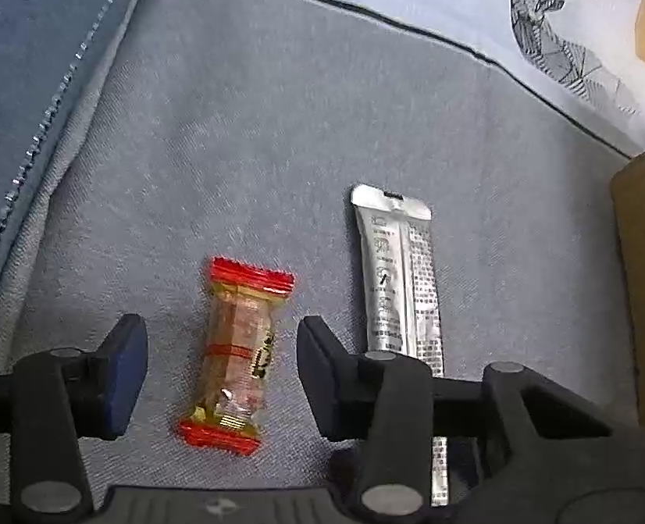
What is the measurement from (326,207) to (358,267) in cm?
2.9

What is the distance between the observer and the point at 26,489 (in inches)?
2.34

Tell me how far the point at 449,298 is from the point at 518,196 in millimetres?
82

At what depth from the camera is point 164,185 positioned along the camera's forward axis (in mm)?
222

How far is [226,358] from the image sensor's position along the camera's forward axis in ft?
0.628

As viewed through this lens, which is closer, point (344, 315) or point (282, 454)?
point (282, 454)

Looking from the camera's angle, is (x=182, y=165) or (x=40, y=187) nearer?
(x=40, y=187)

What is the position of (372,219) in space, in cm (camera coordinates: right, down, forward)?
(2.2, -1.8, 25.0)

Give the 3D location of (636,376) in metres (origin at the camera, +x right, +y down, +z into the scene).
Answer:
(0.175, 0.066, 0.283)

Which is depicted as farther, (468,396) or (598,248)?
(598,248)

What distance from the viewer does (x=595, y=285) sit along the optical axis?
296mm

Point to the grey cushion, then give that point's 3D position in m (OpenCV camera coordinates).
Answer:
(258, 103), at (-0.029, -0.072, 0.256)

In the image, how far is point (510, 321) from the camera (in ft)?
0.852

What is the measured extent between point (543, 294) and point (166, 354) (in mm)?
183

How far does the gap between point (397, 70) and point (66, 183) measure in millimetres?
179

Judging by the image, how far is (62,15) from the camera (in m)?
0.151

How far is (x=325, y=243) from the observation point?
9.38 inches

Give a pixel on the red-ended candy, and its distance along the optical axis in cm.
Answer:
(236, 354), 19.3 cm

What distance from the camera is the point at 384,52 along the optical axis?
0.297 metres
